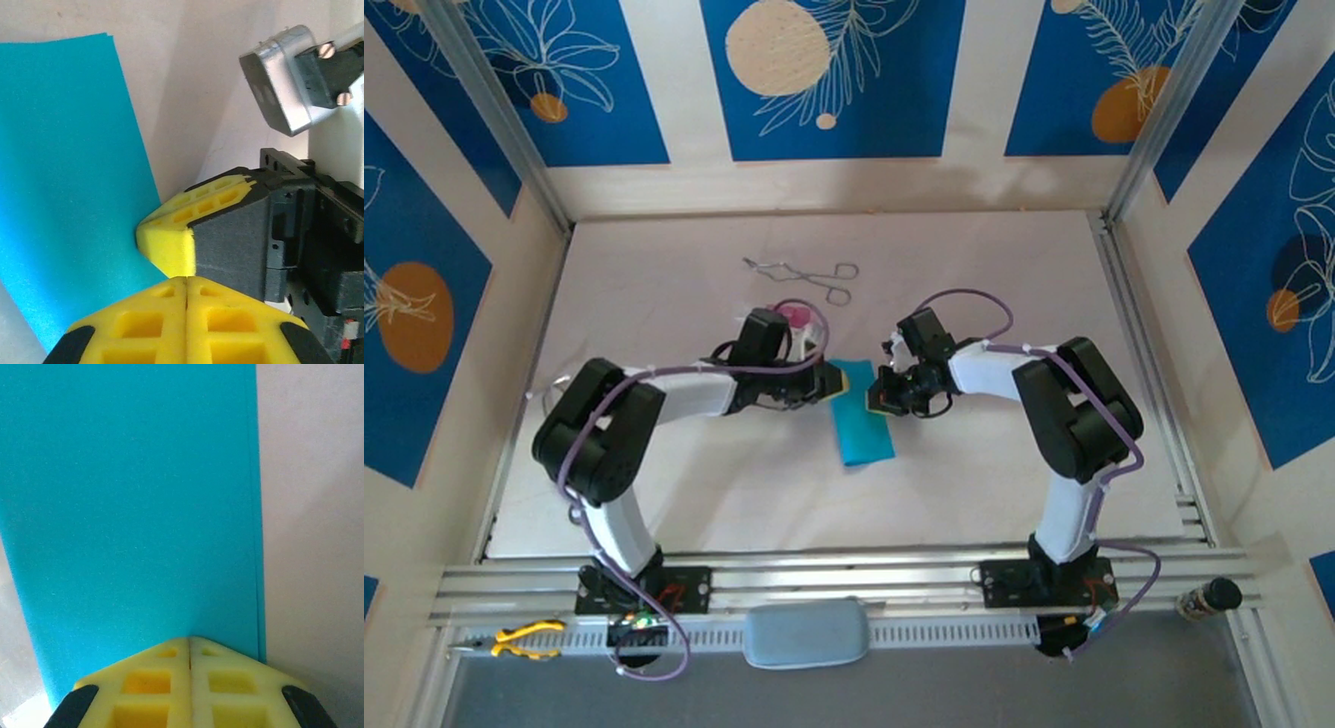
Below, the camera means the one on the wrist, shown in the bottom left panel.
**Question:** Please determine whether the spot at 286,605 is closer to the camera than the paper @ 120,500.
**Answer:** yes

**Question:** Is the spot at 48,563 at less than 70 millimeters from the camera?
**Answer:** no

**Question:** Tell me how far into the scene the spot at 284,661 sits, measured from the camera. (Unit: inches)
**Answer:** 2.9

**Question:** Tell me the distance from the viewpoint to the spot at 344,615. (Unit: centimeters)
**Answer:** 6.2

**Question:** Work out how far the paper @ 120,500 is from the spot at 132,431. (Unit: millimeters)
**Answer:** 21

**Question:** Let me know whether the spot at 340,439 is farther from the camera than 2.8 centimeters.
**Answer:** yes

